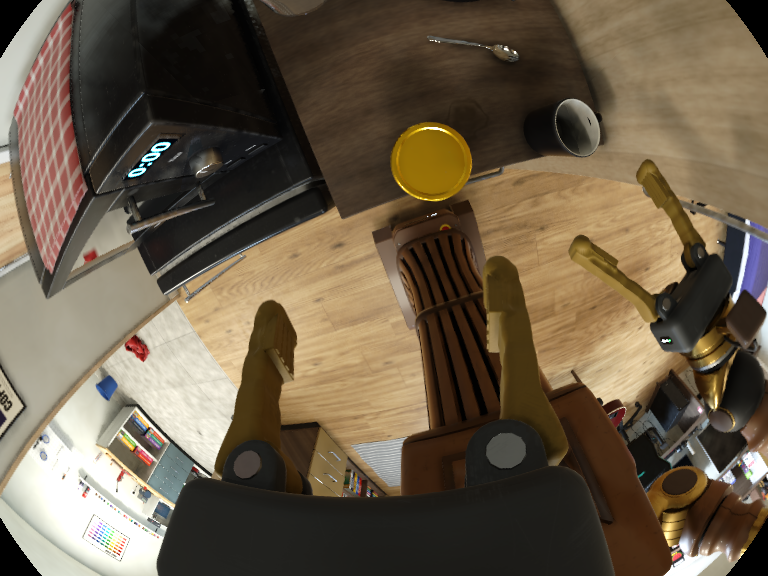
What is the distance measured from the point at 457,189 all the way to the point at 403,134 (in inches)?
2.98

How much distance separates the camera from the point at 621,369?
65.72 inches

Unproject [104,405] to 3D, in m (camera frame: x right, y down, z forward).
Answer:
(-3.813, 1.603, 1.979)

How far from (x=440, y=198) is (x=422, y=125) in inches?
2.96

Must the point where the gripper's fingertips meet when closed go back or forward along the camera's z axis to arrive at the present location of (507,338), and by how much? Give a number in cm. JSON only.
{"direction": "back", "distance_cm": 5.4}

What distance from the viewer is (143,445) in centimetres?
230.9

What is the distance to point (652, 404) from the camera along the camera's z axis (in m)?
1.83

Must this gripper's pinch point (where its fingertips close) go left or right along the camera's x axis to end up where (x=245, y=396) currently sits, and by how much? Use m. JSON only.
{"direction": "left", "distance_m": 0.048}

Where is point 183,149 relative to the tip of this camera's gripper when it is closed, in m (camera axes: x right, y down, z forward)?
(-0.204, -0.148, 0.060)

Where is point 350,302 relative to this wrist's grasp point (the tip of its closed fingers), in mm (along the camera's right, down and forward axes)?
(-181, 72, 1321)

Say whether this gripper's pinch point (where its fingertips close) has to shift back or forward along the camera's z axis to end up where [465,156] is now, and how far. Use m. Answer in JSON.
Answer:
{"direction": "forward", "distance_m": 0.099}

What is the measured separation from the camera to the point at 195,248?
47.8 centimetres

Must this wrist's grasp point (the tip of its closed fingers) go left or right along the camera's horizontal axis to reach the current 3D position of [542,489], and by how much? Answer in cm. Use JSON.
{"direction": "right", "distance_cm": 2.6}

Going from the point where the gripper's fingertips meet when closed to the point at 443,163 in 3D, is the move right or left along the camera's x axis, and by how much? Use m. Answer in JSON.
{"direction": "right", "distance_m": 0.059}

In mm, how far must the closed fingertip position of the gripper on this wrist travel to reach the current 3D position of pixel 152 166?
270

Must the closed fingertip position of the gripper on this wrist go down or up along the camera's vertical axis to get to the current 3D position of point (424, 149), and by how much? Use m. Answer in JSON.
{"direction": "up", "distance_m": 0.140}

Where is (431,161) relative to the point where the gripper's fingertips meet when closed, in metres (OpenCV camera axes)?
(0.047, -0.129, 0.103)

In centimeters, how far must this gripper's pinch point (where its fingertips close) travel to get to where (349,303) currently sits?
133.9

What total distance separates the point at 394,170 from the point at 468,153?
0.08 m

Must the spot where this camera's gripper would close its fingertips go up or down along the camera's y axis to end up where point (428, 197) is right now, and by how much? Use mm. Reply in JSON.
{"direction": "up", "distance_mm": 96}
